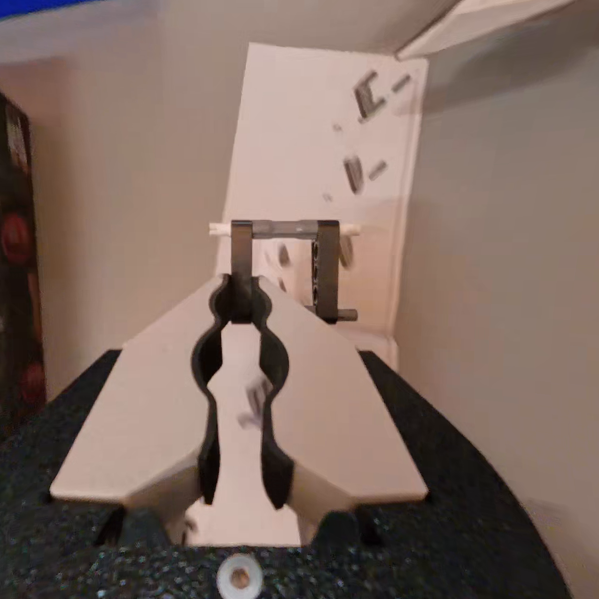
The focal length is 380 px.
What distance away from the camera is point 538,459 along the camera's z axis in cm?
27.7

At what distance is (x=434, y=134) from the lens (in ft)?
0.953

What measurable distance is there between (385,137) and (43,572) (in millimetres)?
298

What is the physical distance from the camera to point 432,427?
0.264 feet

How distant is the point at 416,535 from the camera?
0.060 m

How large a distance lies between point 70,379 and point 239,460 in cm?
13.6

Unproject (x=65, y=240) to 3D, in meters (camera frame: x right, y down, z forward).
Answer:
(-0.175, -0.043, 0.260)

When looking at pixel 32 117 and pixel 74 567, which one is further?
pixel 32 117

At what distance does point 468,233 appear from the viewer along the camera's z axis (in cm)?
28.6

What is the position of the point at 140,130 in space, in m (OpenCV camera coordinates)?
(-0.120, -0.124, 0.272)

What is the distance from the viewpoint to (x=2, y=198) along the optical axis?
222mm

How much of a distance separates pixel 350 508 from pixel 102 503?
41 millimetres

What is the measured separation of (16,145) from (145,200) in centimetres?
9.5

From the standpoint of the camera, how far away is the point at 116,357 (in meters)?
0.087

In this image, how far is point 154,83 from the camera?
0.905ft

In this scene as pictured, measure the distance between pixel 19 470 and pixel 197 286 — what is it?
212 millimetres

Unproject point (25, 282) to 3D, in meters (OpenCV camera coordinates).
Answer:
(-0.192, -0.012, 0.238)

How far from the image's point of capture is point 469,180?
0.289m

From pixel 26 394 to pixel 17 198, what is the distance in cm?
13.5
